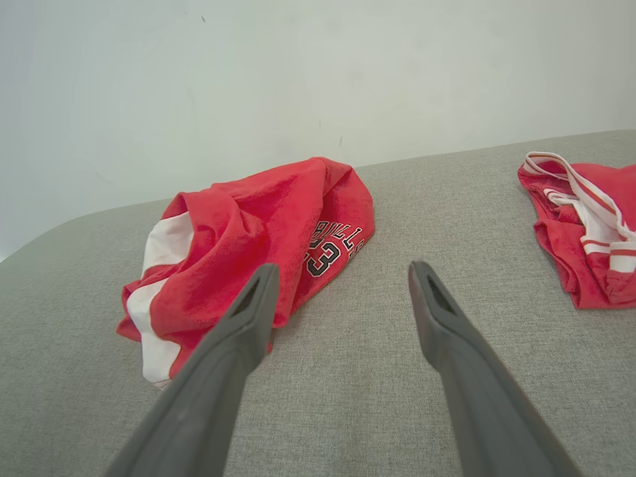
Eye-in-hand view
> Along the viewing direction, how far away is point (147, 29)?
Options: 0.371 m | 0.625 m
0.625 m
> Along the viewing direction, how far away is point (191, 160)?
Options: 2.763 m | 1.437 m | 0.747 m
0.747 m
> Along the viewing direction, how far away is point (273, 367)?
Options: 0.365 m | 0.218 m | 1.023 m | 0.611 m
0.218 m
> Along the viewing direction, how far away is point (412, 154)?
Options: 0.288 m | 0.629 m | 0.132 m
0.629 m
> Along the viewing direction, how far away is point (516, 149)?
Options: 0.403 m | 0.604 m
0.403 m
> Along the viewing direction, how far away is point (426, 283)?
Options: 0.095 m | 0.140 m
0.095 m
